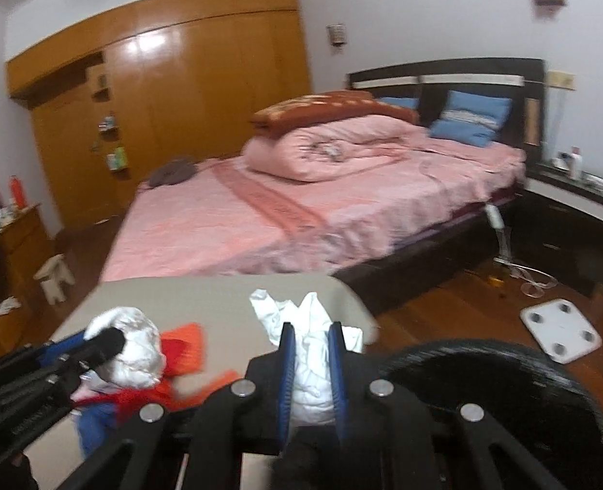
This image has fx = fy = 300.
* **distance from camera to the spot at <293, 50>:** 300.7 centimeters
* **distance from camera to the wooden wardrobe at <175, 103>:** 275.4 centimeters
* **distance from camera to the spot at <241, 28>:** 266.6 centimeters
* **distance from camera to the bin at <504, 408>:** 24.7 centimeters
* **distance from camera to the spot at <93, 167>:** 294.9 centimeters
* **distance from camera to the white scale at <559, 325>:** 76.7 centimeters
